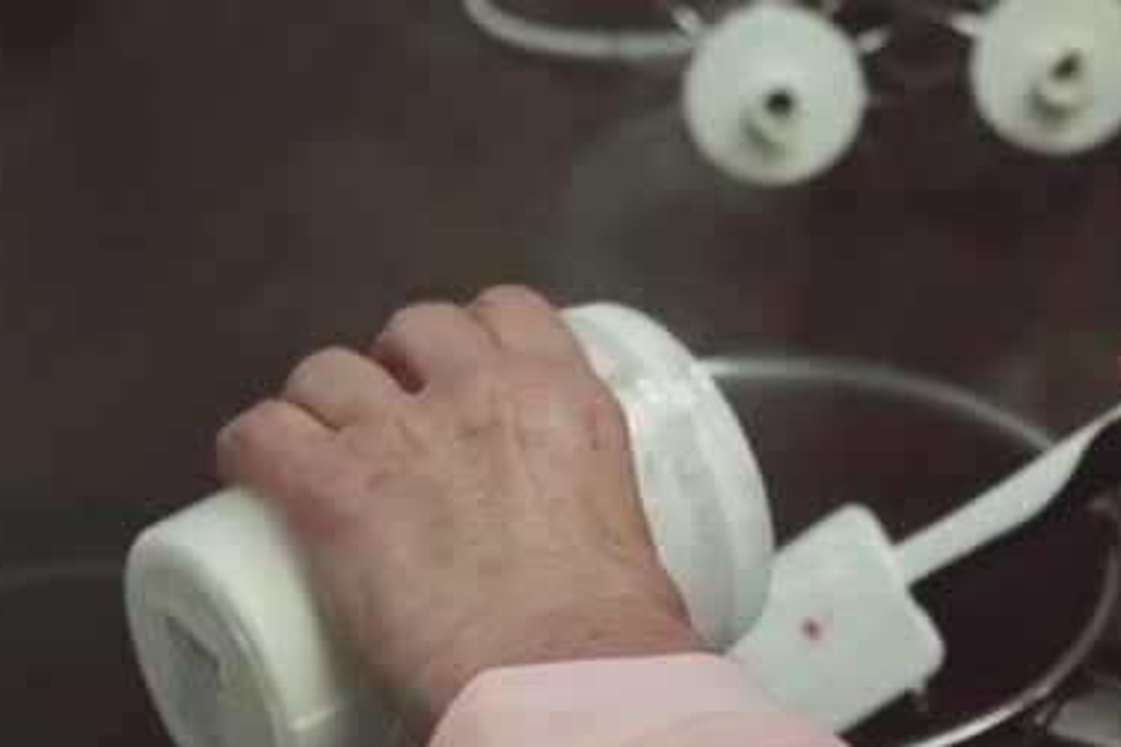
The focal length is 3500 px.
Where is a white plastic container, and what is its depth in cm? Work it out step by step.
Position in the image: (298, 668)
Edge pixels: (161, 704), (748, 449)
Size in pixels = sqrt((748 - 161)^2 + (704 - 449)^2) = 640 px
True size: about 17.3 cm
Depth = focal length * true size / size in pixels = 3500 * 17.3 / 640 = 94.6 cm
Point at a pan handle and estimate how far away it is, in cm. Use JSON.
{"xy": [1113, 742], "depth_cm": 109.3}
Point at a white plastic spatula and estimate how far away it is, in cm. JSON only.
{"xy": [873, 579], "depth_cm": 111.1}
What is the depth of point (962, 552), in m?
1.10
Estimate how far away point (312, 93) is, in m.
1.38
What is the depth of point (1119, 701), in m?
1.11
